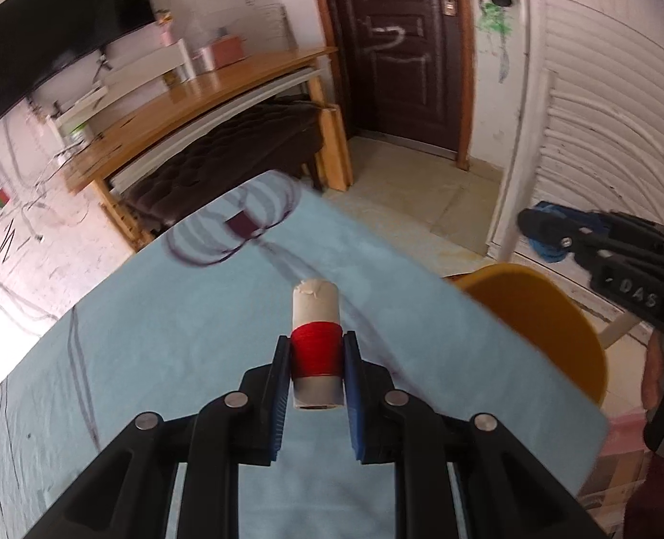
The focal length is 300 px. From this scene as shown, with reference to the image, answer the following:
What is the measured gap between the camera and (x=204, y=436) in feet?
0.20

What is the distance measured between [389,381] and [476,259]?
46.96 inches

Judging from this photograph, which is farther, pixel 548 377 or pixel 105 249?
pixel 105 249

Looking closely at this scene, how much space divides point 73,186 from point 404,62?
5.412ft

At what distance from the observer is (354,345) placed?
0.355 ft

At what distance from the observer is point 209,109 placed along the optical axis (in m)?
0.80

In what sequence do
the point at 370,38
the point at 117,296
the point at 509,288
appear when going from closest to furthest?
the point at 117,296
the point at 509,288
the point at 370,38

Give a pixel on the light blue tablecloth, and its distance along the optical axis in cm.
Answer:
[200,328], 19.2 cm

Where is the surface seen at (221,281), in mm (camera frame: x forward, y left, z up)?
(218, 86, -10)

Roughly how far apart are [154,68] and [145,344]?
4.755 feet

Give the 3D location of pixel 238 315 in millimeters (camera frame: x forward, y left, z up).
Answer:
(196, 65, -32)

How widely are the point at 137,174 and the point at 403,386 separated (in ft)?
2.80

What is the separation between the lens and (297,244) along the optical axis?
231mm

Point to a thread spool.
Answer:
[317,346]

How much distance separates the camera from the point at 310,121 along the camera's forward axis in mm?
1170

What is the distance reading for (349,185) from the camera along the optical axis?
1.52 metres

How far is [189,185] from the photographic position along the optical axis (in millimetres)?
876

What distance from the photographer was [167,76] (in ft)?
3.50

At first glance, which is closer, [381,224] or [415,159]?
[381,224]
